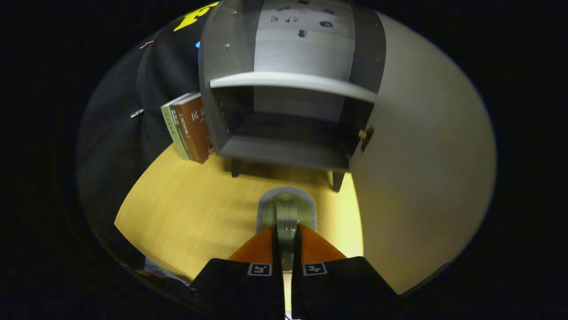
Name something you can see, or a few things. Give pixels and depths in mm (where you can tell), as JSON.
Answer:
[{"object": "small knob", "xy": [366, 135], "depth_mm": 246}, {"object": "cabinet door", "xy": [422, 168]}, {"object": "small grey cabinet", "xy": [221, 58]}]

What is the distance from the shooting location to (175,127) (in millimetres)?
343

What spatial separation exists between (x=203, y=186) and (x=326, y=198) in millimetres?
340

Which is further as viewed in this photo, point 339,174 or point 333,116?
point 333,116

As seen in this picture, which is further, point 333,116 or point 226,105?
point 333,116

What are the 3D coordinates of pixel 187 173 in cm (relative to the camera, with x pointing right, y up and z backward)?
(-32.8, -2.7, -39.2)

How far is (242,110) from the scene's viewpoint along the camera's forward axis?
0.427 meters

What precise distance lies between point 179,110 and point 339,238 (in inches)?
22.00

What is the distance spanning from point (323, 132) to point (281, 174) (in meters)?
0.194

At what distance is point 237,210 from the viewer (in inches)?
12.46

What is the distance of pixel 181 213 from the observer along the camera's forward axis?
11.24 inches

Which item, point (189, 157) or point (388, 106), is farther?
point (189, 157)

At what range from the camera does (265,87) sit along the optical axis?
0.455 metres

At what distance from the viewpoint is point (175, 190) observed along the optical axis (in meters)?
0.336

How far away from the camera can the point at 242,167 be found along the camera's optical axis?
0.425 m

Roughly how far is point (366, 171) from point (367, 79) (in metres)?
0.265

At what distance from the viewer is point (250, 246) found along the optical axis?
0.317 ft

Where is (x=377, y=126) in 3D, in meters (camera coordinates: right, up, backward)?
(0.154, 0.077, -0.207)
